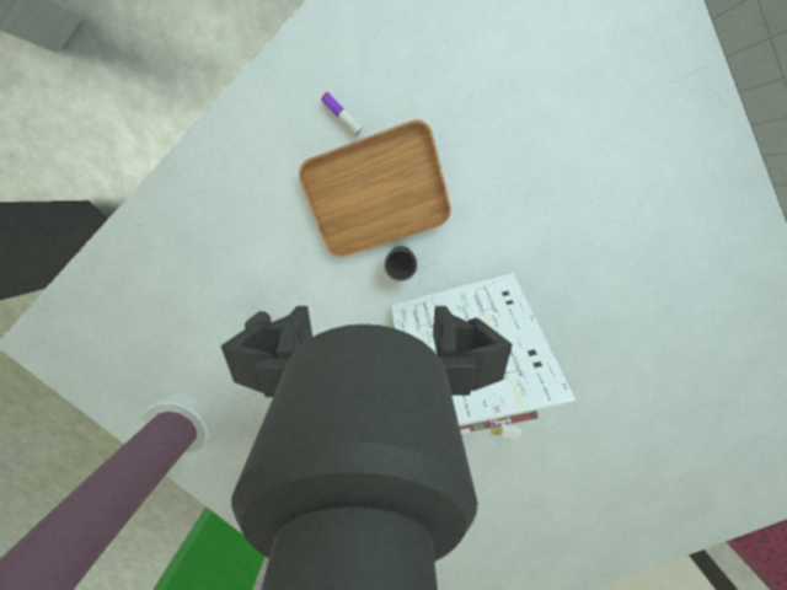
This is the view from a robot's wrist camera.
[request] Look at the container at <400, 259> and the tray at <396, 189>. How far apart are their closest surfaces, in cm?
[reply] 0.7
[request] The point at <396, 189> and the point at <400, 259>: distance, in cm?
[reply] 7.4
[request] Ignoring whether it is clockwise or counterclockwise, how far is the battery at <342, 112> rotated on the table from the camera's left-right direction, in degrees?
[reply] 44
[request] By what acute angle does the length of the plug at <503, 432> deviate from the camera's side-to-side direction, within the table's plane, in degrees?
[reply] 6
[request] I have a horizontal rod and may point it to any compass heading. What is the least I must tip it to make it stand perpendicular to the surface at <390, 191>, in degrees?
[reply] 90
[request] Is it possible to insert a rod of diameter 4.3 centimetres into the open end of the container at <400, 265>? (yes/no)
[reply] No
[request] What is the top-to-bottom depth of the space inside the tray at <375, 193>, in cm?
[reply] 1.0
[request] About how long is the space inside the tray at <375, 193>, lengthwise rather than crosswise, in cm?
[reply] 13.3
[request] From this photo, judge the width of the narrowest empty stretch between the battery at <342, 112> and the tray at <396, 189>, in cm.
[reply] 0.6
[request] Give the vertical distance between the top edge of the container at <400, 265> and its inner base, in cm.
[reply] 2.5
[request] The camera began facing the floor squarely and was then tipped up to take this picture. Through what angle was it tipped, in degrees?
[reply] 19
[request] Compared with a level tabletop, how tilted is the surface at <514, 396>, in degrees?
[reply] 53
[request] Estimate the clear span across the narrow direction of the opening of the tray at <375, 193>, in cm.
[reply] 9.7
